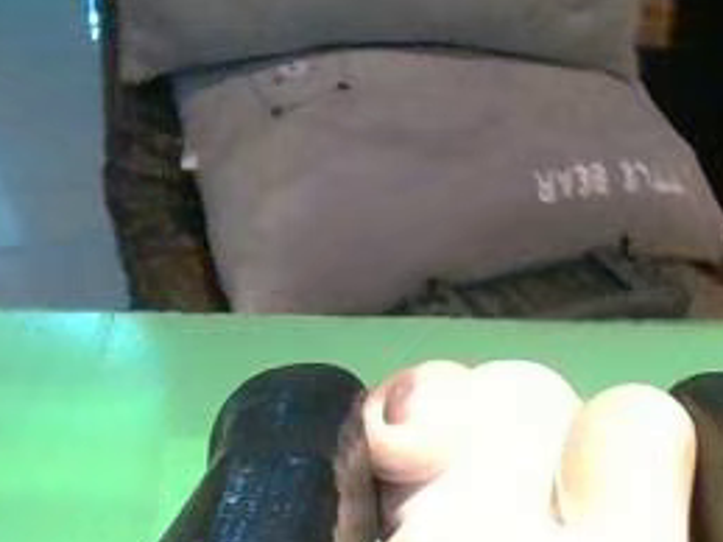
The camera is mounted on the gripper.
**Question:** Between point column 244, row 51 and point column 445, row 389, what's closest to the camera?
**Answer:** Point column 445, row 389

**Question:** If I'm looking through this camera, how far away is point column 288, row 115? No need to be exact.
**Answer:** About 32 inches

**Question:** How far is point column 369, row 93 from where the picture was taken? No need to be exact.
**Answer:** About 33 inches

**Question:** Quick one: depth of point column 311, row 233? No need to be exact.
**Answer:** About 31 inches

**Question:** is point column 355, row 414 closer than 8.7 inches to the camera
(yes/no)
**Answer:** Yes

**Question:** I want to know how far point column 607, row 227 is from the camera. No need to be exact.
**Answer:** About 33 inches

